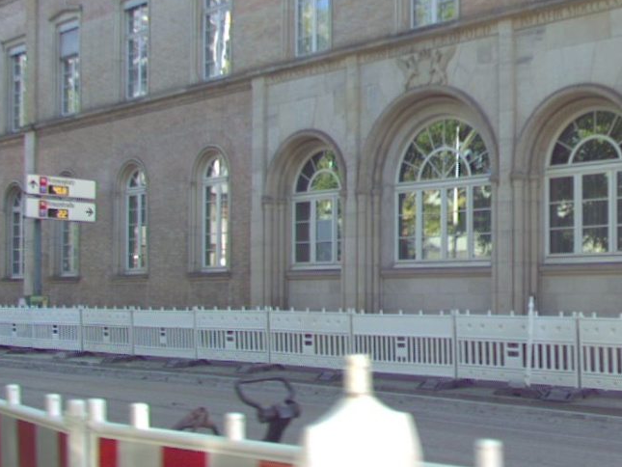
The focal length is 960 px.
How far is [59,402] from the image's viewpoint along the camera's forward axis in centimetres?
1421

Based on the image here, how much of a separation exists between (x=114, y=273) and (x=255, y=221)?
582 cm

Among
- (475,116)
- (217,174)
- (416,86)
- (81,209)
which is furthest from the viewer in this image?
(81,209)

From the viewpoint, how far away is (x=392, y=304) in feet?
59.9

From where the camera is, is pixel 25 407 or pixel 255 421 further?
pixel 25 407

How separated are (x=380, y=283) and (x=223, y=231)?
5182 millimetres

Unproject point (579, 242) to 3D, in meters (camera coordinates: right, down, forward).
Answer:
(4.38, 0.14, 15.33)

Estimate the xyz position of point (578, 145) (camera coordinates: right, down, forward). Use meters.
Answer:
(4.38, -1.41, 15.41)

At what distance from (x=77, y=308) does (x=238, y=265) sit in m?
6.79

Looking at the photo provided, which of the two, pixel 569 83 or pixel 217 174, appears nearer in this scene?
pixel 569 83

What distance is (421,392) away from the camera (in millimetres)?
13609

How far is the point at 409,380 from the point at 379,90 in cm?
582

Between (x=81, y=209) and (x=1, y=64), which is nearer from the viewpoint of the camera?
(x=81, y=209)

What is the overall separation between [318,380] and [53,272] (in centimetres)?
1409

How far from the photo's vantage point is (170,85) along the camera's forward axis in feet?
77.1

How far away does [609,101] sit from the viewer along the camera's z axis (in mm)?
14745

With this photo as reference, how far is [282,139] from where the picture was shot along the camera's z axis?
2032 centimetres

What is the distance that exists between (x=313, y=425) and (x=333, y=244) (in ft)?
28.8

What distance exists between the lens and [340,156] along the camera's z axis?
18.9 m

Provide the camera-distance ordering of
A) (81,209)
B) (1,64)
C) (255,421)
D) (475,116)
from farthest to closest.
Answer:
(1,64) → (81,209) → (475,116) → (255,421)

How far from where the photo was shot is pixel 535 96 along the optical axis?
1557 centimetres

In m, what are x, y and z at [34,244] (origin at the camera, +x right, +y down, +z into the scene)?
(-7.62, 0.32, 28.08)

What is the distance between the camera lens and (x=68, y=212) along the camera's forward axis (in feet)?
81.3
